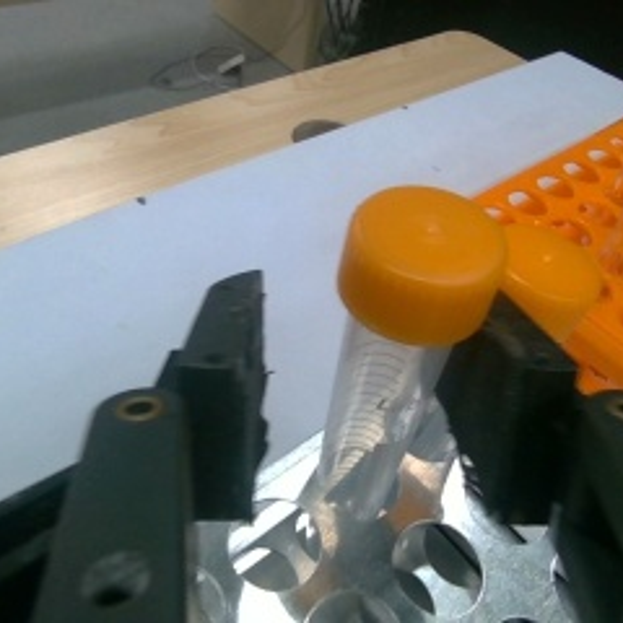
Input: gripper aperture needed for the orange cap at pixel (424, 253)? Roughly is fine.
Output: about 2cm
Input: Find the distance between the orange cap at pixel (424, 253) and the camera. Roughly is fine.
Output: about 8cm
